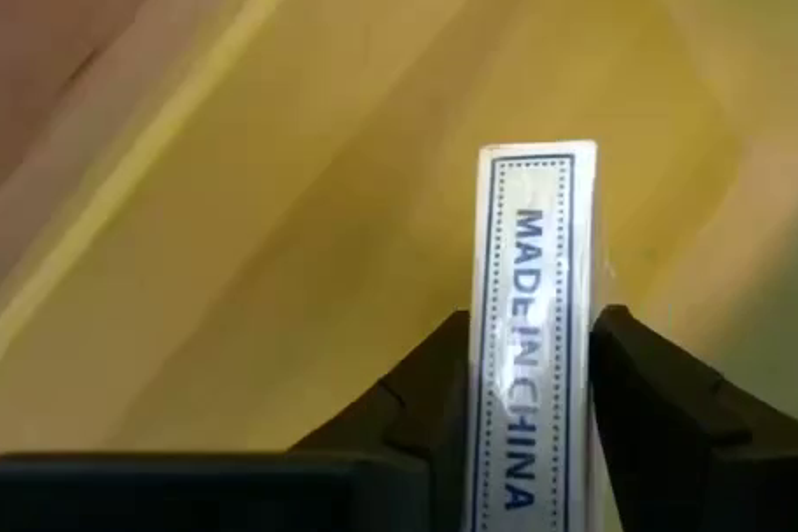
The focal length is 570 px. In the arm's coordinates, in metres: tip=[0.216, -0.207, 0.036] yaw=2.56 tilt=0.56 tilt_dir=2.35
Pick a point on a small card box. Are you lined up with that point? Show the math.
Small card box: pixel (535, 315)
Where the gripper would land: (415, 233)
Error right in the picture ≈ -0.013 m (measured in the arm's xy plane; from this camera angle, the point appears right of the landing spot)
Error up in the picture ≈ 0.018 m (measured in the arm's xy plane; from this camera angle, the point appears below the landing spot)
Picture right, in the arm's axes = (cos(yaw), sin(yaw)) = (cos(2.56), sin(2.56)) = (-0.836, 0.549)
Picture up, in the arm's axes = (-sin(yaw), cos(yaw)) = (-0.549, -0.836)
Move = error right × picture right + error up × picture up = -0.013 × (-0.836, 0.549) + 0.018 × (-0.549, -0.836) = (0.001, -0.022) m
Goal = tip + move = (0.216, -0.207) + (0.001, -0.022) = (0.217, -0.229) m
Distance to move = √(0.001² + (-0.022)²) = 0.022 m
Lined up (within 0.02 m)? 0.022 ≥ 0.02, so no
